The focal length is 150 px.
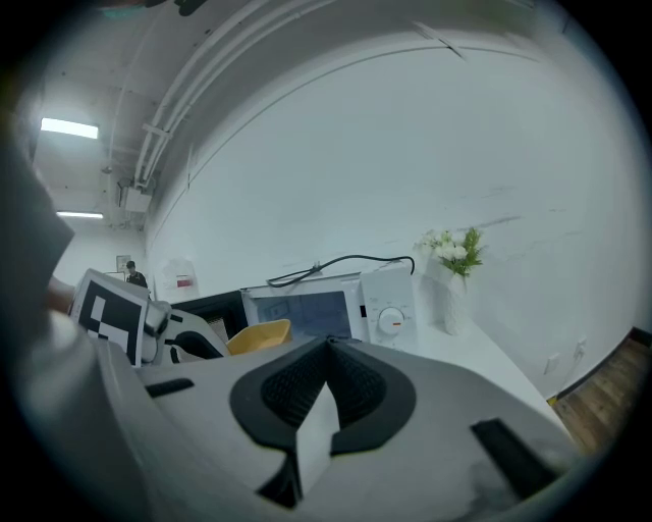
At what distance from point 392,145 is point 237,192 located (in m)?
0.984

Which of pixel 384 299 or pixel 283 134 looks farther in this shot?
pixel 283 134

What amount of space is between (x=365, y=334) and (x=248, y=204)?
96.6 centimetres

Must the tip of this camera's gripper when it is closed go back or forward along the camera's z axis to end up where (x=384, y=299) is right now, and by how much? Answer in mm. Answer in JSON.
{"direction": "forward", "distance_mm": 131}

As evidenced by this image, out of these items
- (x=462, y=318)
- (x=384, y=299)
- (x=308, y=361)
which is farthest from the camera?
(x=462, y=318)

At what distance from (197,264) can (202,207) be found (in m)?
0.559

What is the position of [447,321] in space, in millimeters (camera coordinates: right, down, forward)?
(381, 198, 390)

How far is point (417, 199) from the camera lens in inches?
19.78

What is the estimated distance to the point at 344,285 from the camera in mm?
298

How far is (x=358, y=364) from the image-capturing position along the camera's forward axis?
0.233ft

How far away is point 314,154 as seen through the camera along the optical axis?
2.227 ft

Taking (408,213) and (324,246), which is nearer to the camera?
(408,213)

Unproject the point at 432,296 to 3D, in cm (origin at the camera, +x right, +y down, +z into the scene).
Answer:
(38.1, 13.5, 48.2)

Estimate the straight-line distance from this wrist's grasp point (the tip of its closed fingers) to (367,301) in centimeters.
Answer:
16.3

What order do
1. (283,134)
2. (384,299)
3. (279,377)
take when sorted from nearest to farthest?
(279,377), (384,299), (283,134)

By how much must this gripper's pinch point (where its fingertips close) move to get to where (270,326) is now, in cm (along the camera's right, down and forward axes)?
(-11.7, 9.8, 20.7)

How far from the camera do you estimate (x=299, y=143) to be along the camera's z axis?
0.719 meters

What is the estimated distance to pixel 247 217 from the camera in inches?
34.89

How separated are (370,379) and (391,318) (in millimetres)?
183

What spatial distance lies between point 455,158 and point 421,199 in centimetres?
23.7

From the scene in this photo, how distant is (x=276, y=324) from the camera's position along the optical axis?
315mm

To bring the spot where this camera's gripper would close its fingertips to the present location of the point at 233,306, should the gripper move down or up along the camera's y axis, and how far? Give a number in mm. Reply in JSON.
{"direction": "down", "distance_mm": 83}

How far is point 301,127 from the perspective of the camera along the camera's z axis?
2.351ft

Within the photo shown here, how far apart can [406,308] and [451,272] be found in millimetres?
270

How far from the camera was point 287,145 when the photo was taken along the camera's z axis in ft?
2.473

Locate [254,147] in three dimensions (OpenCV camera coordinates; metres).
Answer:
(-0.506, -0.781, 0.883)

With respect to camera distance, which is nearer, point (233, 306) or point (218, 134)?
point (233, 306)
